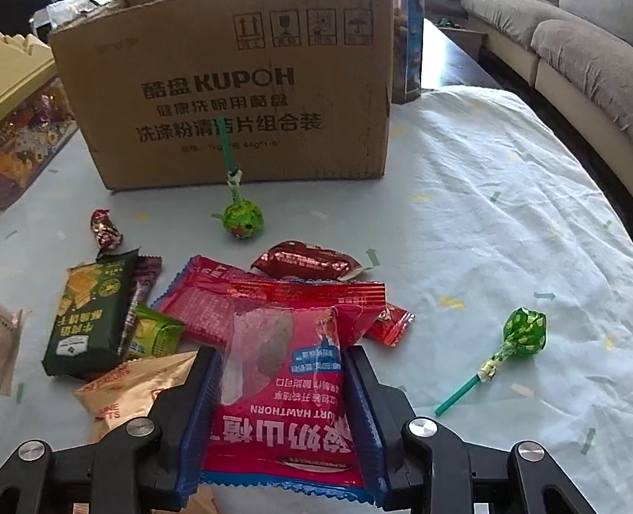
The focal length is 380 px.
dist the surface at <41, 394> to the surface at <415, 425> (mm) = 204
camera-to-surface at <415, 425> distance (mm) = 75
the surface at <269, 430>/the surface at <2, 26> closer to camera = surface at <269, 430>
